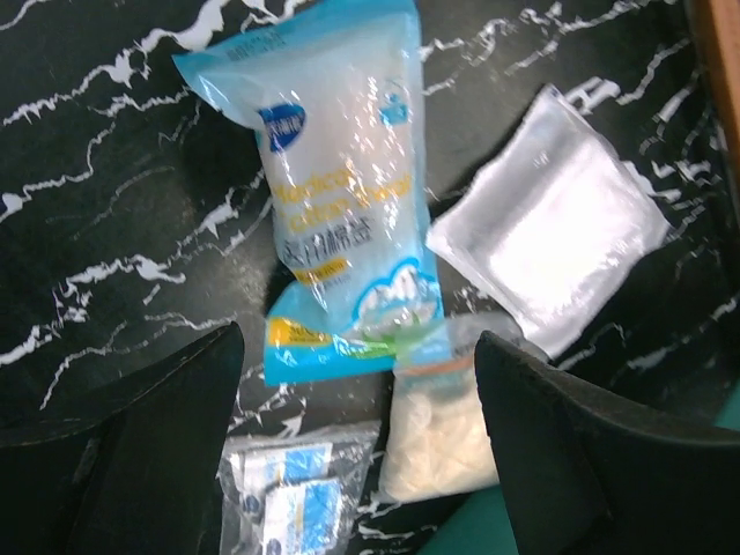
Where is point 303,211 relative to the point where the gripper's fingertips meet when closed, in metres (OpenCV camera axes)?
(-0.020, -0.045, 0.019)

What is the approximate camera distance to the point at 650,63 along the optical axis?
0.209 metres

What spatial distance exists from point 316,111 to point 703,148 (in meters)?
0.208

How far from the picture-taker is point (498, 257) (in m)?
0.207

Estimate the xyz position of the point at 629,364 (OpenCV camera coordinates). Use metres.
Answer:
(0.172, 0.054, 0.288)

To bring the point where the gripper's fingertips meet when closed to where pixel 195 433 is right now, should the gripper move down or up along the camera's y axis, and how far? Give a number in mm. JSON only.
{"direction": "down", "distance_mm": 18}

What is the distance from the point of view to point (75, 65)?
16.5 centimetres

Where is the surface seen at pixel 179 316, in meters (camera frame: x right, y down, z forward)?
(-0.086, 0.017, 0.213)

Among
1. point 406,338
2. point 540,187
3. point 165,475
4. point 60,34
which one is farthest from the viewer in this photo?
point 406,338

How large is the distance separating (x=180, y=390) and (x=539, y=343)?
0.198 meters

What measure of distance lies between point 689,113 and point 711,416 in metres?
0.230

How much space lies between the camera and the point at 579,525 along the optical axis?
76 millimetres

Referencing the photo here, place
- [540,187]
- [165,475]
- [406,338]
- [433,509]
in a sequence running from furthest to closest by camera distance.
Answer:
[433,509] > [406,338] > [540,187] > [165,475]

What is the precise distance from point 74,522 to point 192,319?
15.5cm

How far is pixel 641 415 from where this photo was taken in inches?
3.07

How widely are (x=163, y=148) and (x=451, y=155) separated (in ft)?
0.406

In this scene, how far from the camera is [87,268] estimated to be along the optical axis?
0.642 ft

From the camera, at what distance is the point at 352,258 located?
0.613ft

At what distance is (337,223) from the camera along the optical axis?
0.179 meters

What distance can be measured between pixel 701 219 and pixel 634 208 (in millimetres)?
67

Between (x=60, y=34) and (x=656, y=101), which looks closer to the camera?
(x=60, y=34)

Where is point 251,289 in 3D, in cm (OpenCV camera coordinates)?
(-5.2, 0.4, 21.5)

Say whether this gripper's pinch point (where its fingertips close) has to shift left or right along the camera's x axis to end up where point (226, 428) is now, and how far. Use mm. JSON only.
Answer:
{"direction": "left", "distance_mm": 38}

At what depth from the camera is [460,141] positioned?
0.674 ft

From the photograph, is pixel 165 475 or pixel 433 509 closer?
pixel 165 475

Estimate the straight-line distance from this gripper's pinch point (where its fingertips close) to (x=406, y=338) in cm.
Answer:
8.1

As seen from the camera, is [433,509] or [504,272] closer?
[504,272]
